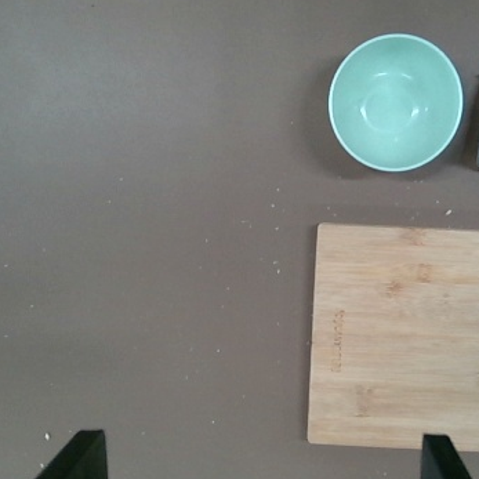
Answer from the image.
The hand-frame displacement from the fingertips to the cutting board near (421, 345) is 13.6 cm right, 8.2 cm down and 38.1 cm forward.
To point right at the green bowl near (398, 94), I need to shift 10.4 cm right and 16.8 cm up.
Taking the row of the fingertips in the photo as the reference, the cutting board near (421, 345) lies above it.
